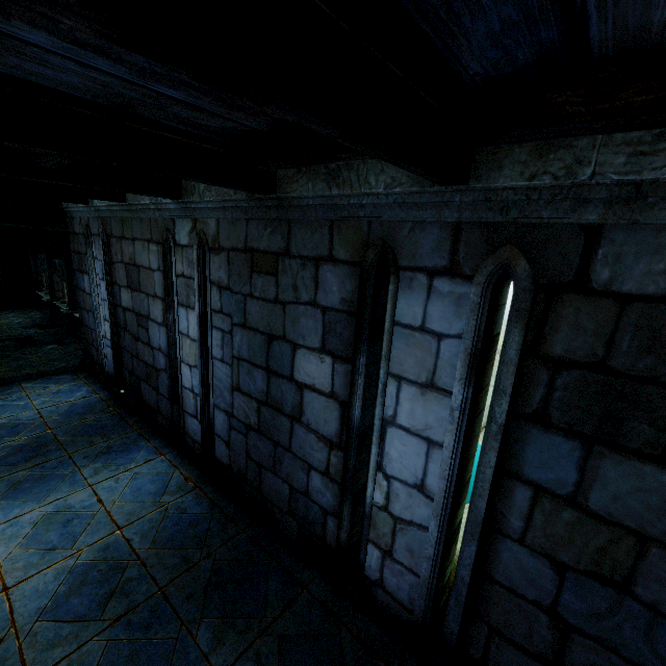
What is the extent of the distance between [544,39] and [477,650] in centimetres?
407

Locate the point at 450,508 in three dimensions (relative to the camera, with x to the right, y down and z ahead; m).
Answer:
(0.99, 1.48, 2.80)

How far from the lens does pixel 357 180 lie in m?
2.66

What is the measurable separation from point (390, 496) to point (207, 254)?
3.65 metres

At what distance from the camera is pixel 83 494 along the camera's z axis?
474 centimetres

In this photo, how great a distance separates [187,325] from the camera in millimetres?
5145

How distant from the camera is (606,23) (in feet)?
3.37

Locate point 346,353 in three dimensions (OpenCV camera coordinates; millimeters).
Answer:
(125, 195, 3205)

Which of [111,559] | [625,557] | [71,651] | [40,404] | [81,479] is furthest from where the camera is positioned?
[40,404]

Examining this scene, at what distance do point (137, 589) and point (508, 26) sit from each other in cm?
519

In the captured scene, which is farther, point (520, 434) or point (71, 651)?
point (71, 651)

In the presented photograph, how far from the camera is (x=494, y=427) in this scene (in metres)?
2.41

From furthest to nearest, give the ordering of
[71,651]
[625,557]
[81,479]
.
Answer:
[81,479], [71,651], [625,557]

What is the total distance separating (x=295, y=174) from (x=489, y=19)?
224 centimetres

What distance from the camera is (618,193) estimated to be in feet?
5.74

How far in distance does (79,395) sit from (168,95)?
7.95m

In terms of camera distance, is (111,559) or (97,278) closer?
(111,559)

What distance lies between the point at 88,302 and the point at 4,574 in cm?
610

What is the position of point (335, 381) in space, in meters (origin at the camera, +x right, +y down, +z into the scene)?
(0.03, 0.49, 3.34)

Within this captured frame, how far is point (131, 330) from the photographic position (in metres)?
6.63

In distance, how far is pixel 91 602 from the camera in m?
3.39

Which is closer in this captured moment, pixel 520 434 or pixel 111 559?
pixel 520 434

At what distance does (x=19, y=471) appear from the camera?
16.7ft
